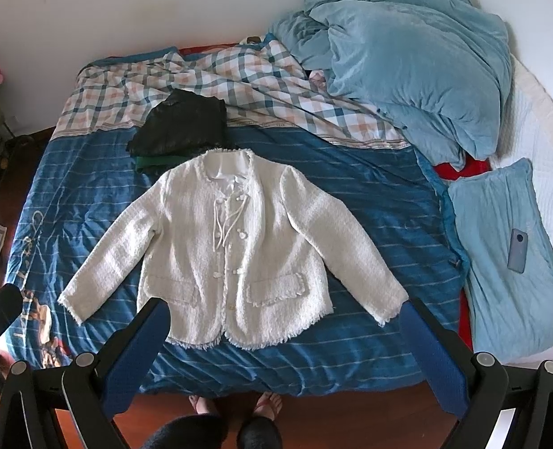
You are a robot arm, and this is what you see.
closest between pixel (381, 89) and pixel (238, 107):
pixel (381, 89)
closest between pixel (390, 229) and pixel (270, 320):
pixel (270, 320)
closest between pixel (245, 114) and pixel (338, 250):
pixel (338, 250)
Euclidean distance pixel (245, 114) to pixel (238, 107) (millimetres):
46
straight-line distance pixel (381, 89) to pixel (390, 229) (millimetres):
494
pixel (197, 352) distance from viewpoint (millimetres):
646
